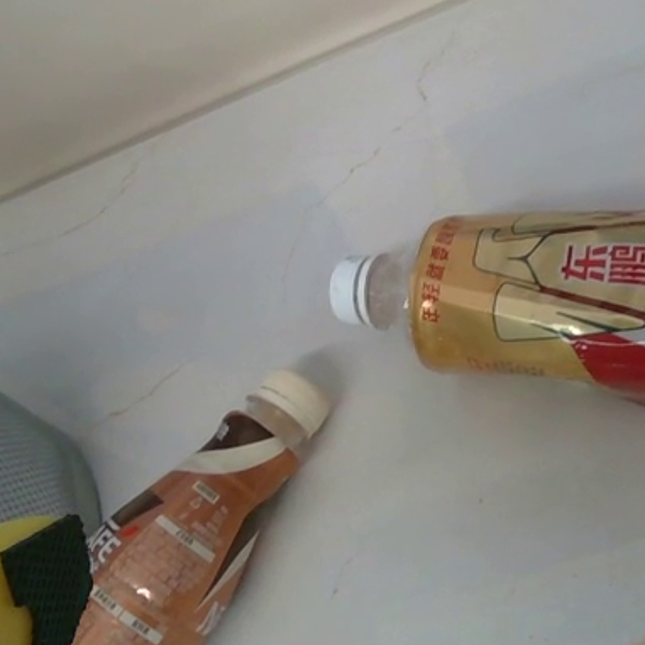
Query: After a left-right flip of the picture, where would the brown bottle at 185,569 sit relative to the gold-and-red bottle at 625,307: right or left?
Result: right
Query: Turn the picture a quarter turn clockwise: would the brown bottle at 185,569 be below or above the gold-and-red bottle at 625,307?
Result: above
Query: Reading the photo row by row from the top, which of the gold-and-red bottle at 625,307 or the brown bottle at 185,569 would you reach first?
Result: the gold-and-red bottle
